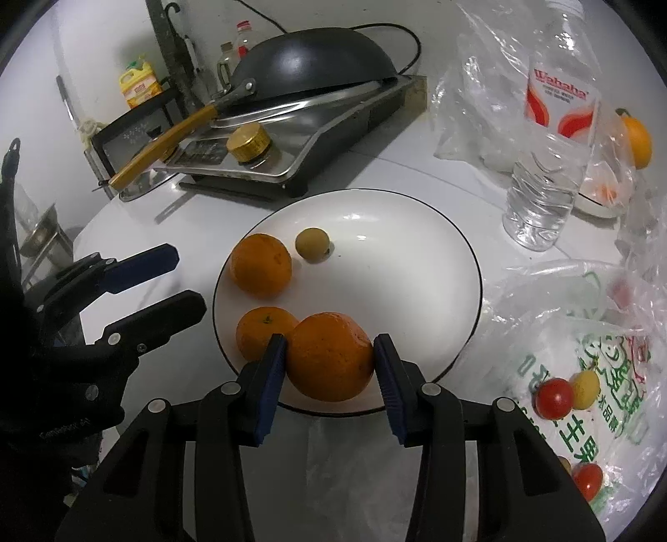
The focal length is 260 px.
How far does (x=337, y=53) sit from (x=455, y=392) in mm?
405

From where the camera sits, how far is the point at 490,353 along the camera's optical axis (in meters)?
0.133

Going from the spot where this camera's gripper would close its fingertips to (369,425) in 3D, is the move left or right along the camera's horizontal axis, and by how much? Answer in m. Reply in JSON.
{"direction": "right", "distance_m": 0.021}

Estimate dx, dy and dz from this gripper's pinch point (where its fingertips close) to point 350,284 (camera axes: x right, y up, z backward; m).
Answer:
(0.014, 0.028, -0.052)

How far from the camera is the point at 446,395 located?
7.0 cm

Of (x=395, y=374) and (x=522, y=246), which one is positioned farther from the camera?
(x=522, y=246)

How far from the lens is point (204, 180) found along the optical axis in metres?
0.362

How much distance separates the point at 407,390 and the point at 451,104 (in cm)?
29.9

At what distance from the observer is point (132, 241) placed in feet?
1.023

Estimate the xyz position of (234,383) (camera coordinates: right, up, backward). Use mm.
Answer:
(-33, -38, -78)

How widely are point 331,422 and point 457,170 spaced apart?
29.4 centimetres

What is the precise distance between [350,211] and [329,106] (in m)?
0.146

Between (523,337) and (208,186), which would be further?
(208,186)

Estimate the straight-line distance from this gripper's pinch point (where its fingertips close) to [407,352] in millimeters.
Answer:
47

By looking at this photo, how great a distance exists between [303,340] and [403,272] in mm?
101

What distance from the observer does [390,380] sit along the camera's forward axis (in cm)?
8.5

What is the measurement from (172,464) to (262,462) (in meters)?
0.091

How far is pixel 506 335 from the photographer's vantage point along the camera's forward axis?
5.33 inches

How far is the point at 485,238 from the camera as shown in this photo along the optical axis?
19.4cm

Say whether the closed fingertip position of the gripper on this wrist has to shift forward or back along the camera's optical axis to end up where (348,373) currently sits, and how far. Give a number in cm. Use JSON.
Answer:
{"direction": "back", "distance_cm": 3.0}

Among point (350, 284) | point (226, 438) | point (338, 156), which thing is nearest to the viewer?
point (226, 438)

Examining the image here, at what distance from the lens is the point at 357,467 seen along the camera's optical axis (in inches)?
4.27

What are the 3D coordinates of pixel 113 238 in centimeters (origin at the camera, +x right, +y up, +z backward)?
(-39.7, 6.3, -34.3)

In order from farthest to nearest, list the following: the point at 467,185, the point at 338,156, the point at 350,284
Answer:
the point at 338,156
the point at 467,185
the point at 350,284

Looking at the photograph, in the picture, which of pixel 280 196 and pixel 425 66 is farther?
pixel 425 66

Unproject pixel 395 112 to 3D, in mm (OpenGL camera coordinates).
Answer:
(131, 317, -425)

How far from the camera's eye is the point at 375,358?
106 millimetres
